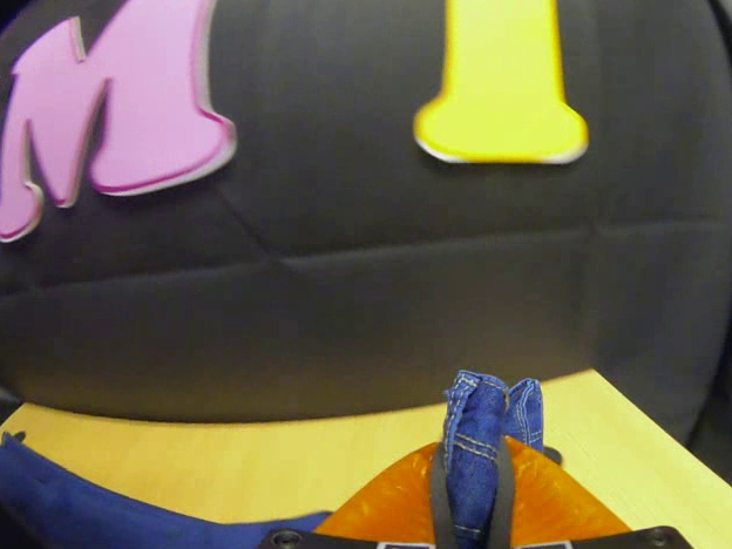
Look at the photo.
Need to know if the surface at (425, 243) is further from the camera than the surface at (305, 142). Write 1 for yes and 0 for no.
1
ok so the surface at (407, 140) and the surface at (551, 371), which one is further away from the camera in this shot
surface at (551, 371)
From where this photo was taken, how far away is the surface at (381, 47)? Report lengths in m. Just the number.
0.260
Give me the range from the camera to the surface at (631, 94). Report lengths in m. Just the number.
0.258
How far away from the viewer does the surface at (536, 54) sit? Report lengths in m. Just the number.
0.260
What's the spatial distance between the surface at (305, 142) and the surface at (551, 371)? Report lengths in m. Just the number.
0.413
